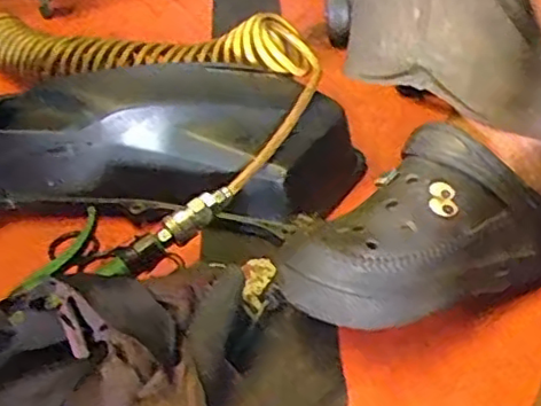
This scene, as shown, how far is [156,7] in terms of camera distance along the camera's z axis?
1058mm

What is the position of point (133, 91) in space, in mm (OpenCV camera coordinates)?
(-115, -94, 585)

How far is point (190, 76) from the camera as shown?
1.972 feet

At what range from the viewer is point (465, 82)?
1.621ft

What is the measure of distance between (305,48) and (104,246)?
0.831 feet

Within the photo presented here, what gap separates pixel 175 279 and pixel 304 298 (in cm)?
9.0

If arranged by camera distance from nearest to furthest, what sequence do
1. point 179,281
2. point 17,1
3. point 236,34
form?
1. point 179,281
2. point 236,34
3. point 17,1

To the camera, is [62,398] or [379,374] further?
[379,374]

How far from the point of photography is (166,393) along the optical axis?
0.403m

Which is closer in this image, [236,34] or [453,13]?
[453,13]

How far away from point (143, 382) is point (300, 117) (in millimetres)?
265

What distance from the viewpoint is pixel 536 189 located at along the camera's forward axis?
0.487m

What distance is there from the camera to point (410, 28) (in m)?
0.500

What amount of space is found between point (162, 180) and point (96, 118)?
0.072m

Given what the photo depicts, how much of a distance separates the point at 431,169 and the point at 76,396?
0.265m

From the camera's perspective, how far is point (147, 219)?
1.916 feet

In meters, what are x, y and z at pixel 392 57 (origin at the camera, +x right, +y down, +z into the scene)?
(0.089, -0.106, 0.514)

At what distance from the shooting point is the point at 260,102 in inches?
23.26

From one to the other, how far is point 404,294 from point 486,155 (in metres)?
0.117

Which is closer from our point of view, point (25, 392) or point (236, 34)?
point (25, 392)

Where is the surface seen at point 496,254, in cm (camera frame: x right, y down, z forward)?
(15.0, 3.4, 47.2)

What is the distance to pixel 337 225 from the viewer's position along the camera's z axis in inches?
17.90

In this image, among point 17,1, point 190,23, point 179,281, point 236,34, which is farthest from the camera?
point 190,23
